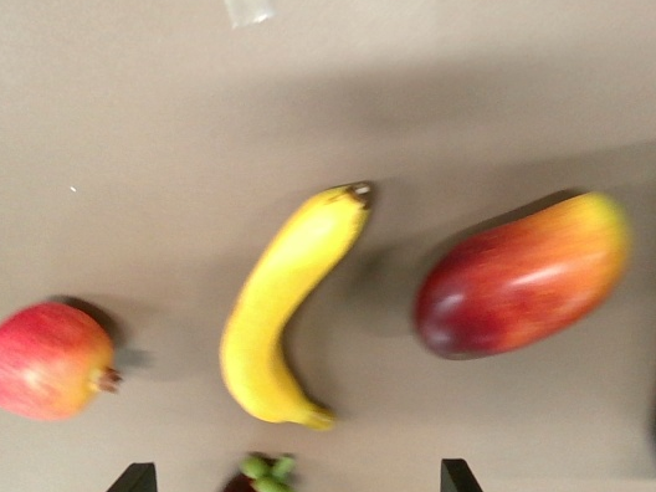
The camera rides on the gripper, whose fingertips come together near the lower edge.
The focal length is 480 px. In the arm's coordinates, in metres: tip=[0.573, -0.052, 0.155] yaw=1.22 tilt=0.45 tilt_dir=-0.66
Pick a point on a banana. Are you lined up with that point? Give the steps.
Banana: pixel (281, 307)
Spot straight below the gripper: (351, 262)
Offset right in the image ≈ -0.038 m
Offset up in the image ≈ -0.014 m
Image right, in the arm's axes = (cos(yaw), sin(yaw)) = (cos(1.22), sin(1.22)) = (0.344, 0.939)
Image up, in the arm's axes = (-sin(yaw), cos(yaw)) = (-0.939, 0.344)
Move = offset right × image right + offset up × image up = -0.038 × (0.344, 0.939) + (-0.014) × (-0.939, 0.344) = (0.000, -0.040) m
Goal = tip + move = (0.573, -0.052) + (0.000, -0.040) = (0.573, -0.092) m
Length of the move = √(0.000² + (-0.040)²) = 0.040 m
Lined up (within 0.02 m)? 0.040 ≥ 0.02, so no
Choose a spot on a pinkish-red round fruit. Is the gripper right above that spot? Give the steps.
Pinkish-red round fruit: pixel (44, 360)
Spot straight below the gripper: (351, 262)
Offset right in the image ≈ -0.188 m
Offset up in the image ≈ -0.048 m
Image right, in the arm's axes = (cos(yaw), sin(yaw)) = (cos(1.22), sin(1.22)) = (0.344, 0.939)
Image up, in the arm's axes = (-sin(yaw), cos(yaw)) = (-0.939, 0.344)
Move = offset right × image right + offset up × image up = -0.188 × (0.344, 0.939) + (-0.048) × (-0.939, 0.344) = (-0.020, -0.193) m
Goal = tip + move = (0.573, -0.052) + (-0.020, -0.193) = (0.553, -0.245) m
Length of the move = √((-0.020)² + (-0.193)²) = 0.194 m
Lined up (within 0.02 m)? 0.194 ≥ 0.02, so no
